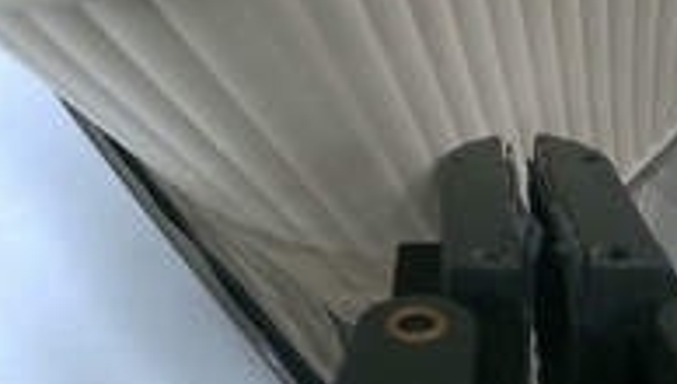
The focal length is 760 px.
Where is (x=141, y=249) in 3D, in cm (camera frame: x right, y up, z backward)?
(-4.5, -1.3, -18.6)

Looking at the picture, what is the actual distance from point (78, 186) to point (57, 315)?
0.032m

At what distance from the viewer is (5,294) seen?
192mm

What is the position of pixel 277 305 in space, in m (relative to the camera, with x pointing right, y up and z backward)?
(-0.013, -0.024, -0.170)

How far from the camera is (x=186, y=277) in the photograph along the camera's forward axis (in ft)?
0.590

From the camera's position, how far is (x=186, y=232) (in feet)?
0.606

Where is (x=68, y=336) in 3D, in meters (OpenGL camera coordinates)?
(-0.060, -0.032, -0.183)

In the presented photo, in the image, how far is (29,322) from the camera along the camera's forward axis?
7.37 inches

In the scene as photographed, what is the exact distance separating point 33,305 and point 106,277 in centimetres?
1.8

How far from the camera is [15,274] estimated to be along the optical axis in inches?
7.63

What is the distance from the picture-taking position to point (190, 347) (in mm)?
173

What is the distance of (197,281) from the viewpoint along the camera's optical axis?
0.586 ft

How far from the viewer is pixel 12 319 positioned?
0.189 meters

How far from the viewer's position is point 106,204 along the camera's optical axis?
19.4 centimetres
